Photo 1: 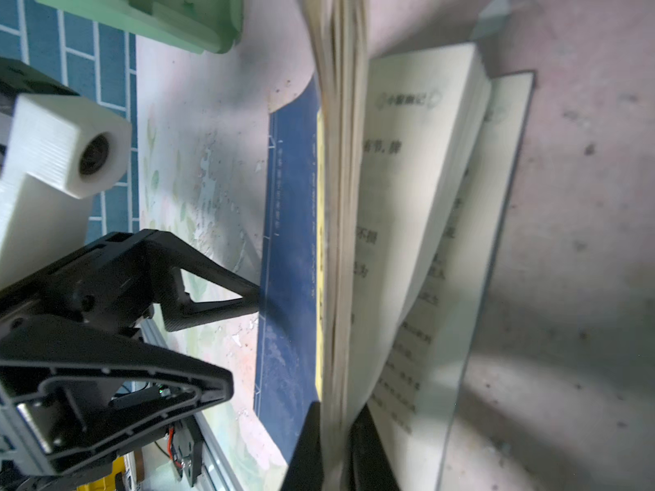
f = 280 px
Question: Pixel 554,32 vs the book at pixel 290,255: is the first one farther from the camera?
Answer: no

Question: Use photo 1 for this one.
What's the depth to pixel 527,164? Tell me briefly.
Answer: The camera is 0.080m from pixel 527,164.

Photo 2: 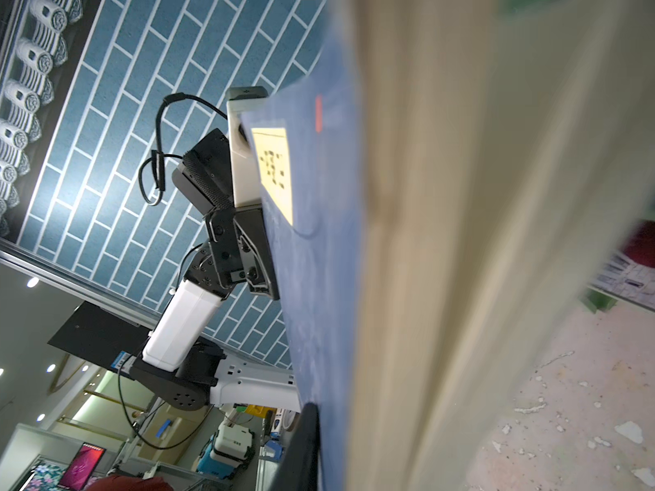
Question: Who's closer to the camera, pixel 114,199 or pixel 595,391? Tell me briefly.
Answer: It's pixel 595,391.

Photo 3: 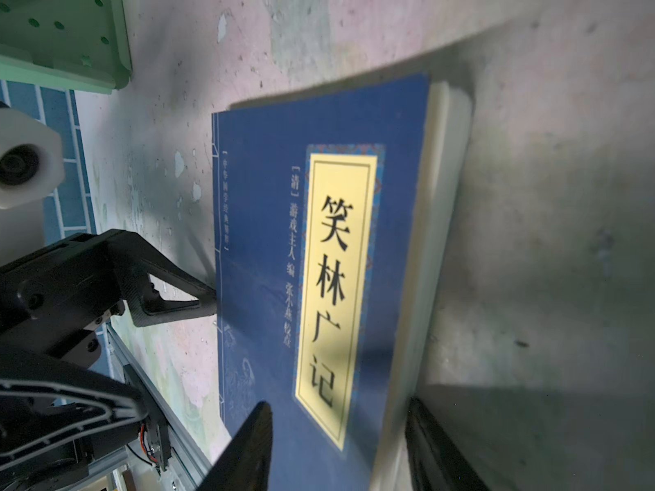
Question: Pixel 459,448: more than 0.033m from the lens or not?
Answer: yes

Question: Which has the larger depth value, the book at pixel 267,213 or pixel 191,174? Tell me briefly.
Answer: Pixel 191,174 is deeper.

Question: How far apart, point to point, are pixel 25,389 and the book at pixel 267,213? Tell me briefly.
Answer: I'd say 0.111m.

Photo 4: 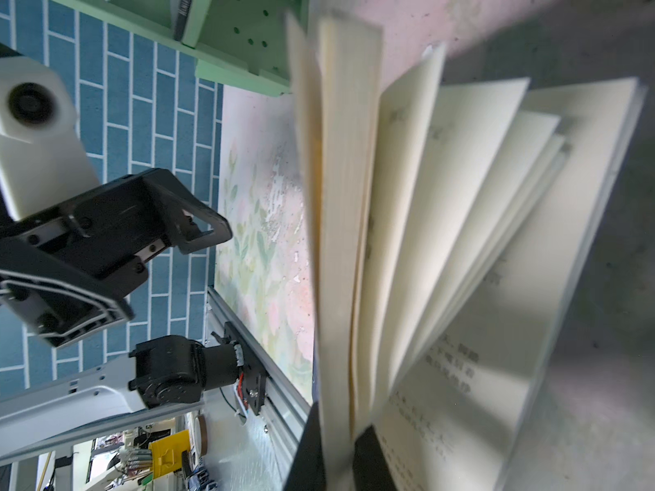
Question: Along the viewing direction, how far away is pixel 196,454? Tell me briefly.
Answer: It's 0.701m away.

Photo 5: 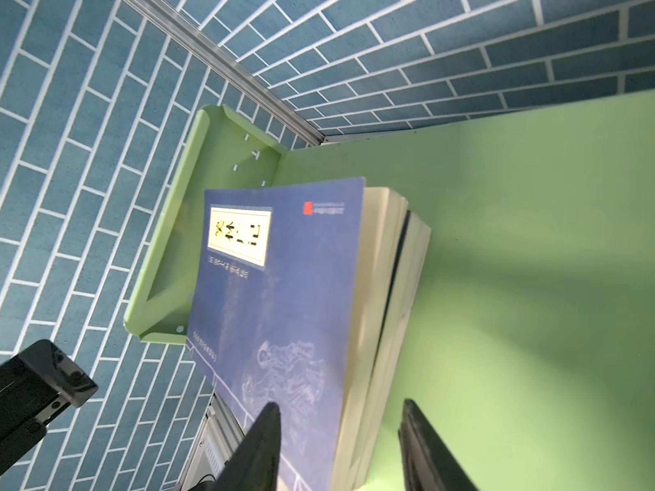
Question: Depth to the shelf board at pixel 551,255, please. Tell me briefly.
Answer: Its depth is about 0.111m.

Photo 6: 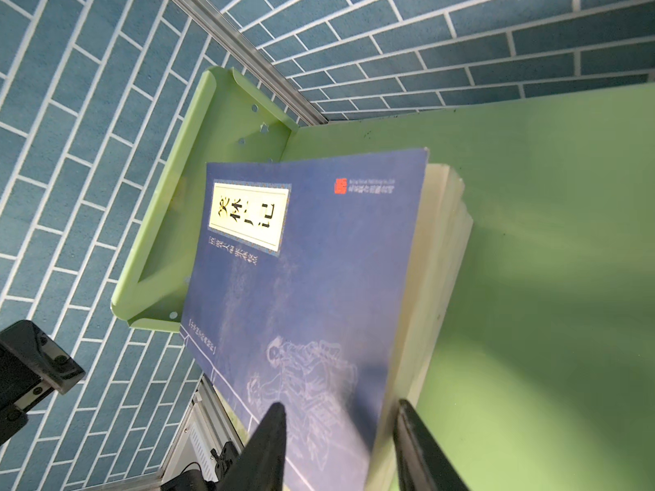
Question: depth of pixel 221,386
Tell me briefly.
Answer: Around 0.166m.

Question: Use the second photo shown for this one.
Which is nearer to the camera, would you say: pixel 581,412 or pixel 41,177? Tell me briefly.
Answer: It's pixel 581,412.

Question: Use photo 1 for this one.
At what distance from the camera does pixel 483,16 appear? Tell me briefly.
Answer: Roughly 0.088m from the viewpoint.

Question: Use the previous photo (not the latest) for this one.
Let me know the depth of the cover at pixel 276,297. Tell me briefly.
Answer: Somewhere near 0.152m.

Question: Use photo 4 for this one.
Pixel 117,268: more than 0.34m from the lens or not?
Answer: no

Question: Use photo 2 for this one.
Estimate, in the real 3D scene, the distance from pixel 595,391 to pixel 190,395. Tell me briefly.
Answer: Estimated: 0.519m.

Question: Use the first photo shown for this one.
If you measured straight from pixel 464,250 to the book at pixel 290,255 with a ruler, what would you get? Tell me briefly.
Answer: About 0.082m, straight-line.

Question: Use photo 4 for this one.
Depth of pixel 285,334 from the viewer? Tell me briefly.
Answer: 0.352m or so.

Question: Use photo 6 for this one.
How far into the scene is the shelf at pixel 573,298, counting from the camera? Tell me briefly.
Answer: About 0.102m from the camera.

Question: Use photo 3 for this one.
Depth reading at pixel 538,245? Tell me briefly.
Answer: The camera is 0.065m from pixel 538,245.

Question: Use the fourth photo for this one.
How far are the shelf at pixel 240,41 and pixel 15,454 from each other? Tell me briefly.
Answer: Around 0.521m, point to point.

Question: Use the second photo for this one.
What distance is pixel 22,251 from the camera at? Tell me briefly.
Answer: Somewhere near 0.662m.

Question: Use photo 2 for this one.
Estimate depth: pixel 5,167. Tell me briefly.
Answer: It's about 0.608m away.

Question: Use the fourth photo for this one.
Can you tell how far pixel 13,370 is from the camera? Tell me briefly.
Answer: Somewhere near 0.549m.

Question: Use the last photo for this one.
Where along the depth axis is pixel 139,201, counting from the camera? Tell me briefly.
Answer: Depth: 0.575m.

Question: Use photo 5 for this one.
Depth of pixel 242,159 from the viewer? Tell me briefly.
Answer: About 0.276m.

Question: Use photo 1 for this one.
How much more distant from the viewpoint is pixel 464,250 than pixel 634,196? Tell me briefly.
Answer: Just about 0.029m.

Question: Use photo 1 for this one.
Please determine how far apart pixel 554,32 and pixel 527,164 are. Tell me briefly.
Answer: Somewhere around 0.032m.

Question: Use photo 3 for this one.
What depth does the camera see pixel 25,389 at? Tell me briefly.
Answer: I'd estimate 0.107m.

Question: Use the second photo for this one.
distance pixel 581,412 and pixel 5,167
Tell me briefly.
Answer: approx 1.066m

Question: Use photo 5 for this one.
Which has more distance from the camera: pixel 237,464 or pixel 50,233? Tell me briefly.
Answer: The farther one is pixel 50,233.

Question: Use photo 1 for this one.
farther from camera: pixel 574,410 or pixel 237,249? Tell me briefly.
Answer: Pixel 237,249 sits farther back.

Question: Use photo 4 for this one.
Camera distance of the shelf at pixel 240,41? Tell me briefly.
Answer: The shelf at pixel 240,41 sits about 0.290m away.

